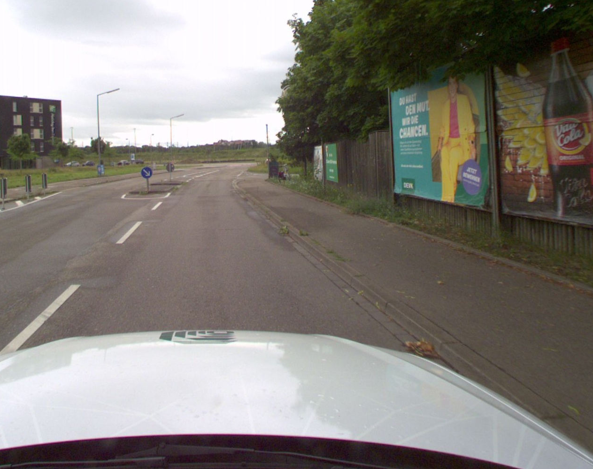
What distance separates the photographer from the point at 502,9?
531cm

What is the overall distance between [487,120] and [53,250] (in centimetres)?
745

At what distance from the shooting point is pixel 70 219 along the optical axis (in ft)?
38.9

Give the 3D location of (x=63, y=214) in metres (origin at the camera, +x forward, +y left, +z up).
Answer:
(13.01, 7.22, 0.50)

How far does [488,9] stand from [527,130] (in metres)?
2.23

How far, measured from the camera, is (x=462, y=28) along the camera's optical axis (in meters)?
6.51

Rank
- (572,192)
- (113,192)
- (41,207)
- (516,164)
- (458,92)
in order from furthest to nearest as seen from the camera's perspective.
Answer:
(113,192) > (41,207) > (458,92) > (516,164) > (572,192)

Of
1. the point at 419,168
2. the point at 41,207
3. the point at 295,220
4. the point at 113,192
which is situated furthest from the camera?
the point at 113,192

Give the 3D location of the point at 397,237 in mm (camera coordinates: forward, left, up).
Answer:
(8616, -1623, 17)

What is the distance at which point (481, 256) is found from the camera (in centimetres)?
702

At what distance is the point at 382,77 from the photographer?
803 cm

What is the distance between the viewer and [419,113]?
9982 mm

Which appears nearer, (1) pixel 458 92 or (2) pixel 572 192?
(2) pixel 572 192

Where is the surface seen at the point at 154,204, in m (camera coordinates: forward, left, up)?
(16.07, 5.23, 1.02)

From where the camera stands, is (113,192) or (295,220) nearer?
(295,220)

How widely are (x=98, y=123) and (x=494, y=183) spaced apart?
138ft

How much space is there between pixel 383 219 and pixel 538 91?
4.36 meters

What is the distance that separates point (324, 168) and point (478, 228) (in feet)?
44.8

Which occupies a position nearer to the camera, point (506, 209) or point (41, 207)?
point (506, 209)

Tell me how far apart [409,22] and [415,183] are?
5115 millimetres

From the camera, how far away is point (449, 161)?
911 cm

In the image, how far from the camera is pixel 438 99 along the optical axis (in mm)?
9112

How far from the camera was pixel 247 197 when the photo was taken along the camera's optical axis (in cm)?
1829
